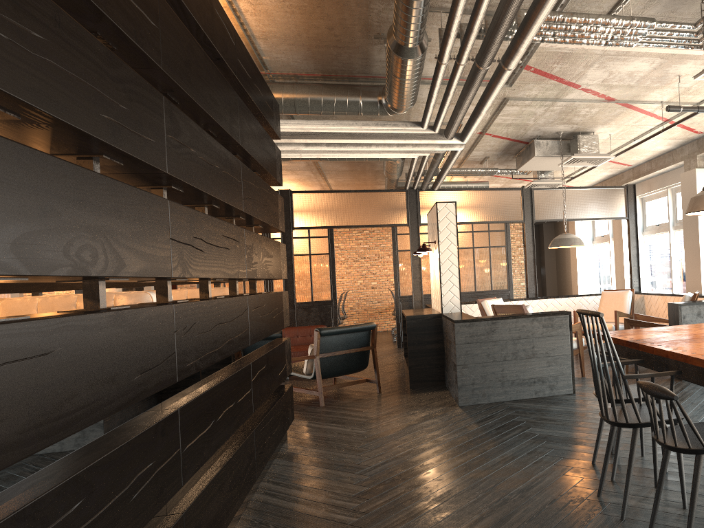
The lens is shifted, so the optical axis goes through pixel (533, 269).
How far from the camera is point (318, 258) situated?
10.1m

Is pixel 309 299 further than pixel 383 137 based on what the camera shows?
Yes

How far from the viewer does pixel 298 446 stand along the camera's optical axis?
14.4 ft

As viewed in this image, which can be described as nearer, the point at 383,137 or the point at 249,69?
the point at 249,69

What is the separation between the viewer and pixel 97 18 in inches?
67.1

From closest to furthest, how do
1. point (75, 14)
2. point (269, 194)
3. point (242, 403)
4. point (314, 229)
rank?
point (75, 14), point (242, 403), point (269, 194), point (314, 229)

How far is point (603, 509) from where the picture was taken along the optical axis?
2.96m

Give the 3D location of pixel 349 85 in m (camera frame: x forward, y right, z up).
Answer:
(5.09, -1.64, 1.64)

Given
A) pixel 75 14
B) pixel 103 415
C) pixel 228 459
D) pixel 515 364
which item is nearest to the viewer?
pixel 103 415

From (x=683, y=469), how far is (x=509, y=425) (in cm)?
202

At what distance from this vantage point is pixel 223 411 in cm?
268

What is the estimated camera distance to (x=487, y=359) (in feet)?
18.1

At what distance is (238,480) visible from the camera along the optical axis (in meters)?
2.90

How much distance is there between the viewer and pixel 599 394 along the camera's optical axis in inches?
118

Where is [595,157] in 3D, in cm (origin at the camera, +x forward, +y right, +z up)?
(758, 81, 148)

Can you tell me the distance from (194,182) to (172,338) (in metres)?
0.72

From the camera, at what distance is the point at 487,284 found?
10867 mm

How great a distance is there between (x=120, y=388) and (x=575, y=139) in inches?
264

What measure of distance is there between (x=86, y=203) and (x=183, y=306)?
2.60 feet

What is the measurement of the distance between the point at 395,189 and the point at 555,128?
3.25 m

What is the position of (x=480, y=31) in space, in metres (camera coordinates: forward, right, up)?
(3.85, -0.36, 1.61)

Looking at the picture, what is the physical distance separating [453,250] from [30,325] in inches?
213

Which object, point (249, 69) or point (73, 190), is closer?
point (73, 190)
